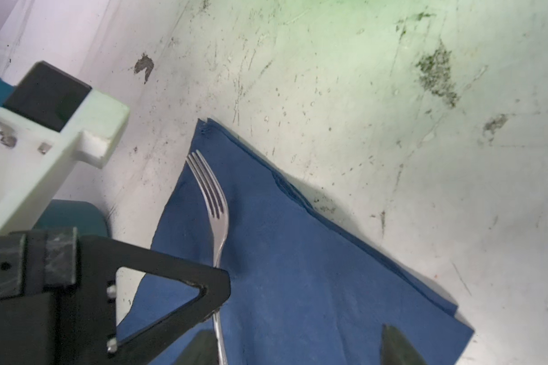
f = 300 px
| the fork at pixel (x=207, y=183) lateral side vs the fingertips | left |
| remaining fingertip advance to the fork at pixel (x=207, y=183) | 130 millimeters |
